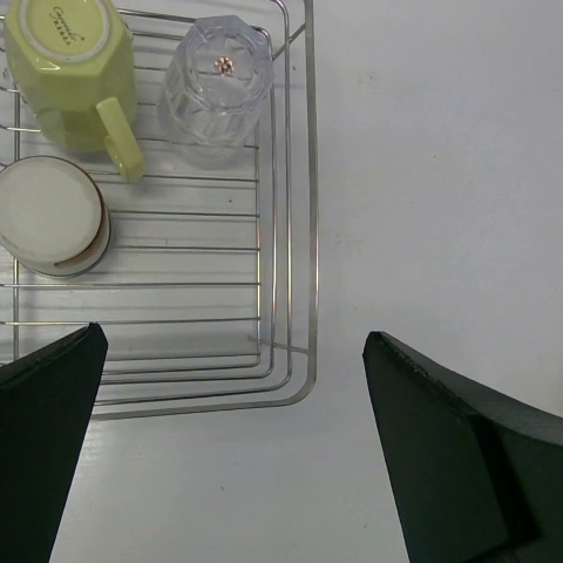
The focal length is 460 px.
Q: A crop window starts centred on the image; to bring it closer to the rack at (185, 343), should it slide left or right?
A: left
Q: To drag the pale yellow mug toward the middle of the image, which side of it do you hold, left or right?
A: right
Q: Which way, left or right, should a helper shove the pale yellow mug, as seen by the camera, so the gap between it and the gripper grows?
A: left
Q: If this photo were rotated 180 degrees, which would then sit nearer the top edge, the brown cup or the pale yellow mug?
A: the brown cup
